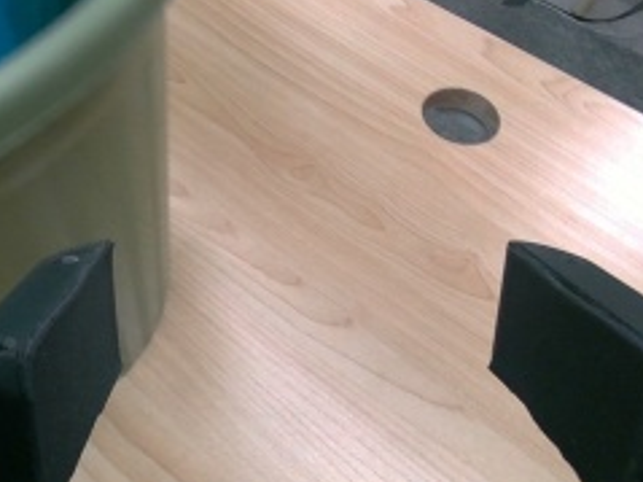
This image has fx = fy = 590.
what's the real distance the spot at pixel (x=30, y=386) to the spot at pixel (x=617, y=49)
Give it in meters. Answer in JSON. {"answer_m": 1.697}
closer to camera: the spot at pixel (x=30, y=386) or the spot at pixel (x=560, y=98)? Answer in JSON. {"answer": "spot at pixel (x=30, y=386)"}
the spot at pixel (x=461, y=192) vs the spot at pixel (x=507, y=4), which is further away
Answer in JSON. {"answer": "spot at pixel (x=507, y=4)"}
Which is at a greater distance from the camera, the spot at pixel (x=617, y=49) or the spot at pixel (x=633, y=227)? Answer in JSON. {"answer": "spot at pixel (x=617, y=49)"}
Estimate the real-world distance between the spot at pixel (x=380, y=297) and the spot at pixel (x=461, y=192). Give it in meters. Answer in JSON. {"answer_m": 0.087}
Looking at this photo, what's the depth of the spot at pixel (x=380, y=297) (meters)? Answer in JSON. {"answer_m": 0.309}
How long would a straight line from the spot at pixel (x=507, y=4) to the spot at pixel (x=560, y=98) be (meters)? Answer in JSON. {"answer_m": 1.301}
